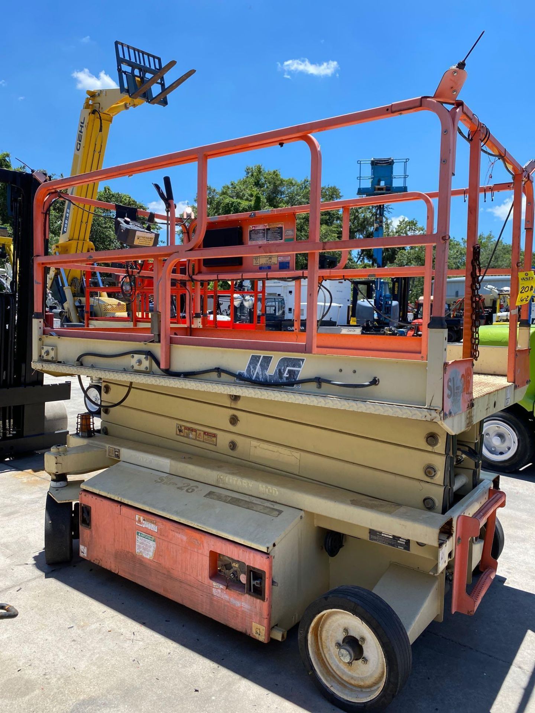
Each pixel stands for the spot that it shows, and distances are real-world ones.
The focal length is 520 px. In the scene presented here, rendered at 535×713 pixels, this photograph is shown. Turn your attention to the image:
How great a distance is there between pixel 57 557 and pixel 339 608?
233 centimetres

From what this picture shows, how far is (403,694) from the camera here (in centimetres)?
260

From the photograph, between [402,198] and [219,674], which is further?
[402,198]

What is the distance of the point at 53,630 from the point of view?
303 cm

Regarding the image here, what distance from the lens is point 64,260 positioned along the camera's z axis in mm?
3691

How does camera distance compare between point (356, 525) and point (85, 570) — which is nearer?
point (356, 525)

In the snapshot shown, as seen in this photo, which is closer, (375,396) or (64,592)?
(375,396)

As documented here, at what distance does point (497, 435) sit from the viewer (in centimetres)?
647

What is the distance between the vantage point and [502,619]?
3.34m

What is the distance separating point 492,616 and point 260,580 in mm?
1732

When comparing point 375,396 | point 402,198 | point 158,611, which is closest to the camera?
point 375,396

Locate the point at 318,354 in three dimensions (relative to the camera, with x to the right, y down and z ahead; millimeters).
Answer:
(259, -8, 2598)

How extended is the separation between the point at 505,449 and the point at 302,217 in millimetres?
20852

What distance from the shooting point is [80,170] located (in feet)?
33.1

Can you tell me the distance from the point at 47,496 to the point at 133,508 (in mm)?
1023

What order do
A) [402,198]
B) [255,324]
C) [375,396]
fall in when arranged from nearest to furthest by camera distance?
[375,396], [402,198], [255,324]

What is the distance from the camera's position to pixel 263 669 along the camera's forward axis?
274cm

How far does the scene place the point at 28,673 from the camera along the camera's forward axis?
2.67 metres

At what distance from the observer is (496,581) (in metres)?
3.83

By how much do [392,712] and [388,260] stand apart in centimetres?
3428

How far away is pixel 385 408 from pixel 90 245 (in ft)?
29.6

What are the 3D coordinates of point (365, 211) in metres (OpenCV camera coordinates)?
(6.14, -9.14, 32.56)

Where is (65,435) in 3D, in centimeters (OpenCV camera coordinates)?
(-262, 102, 670)
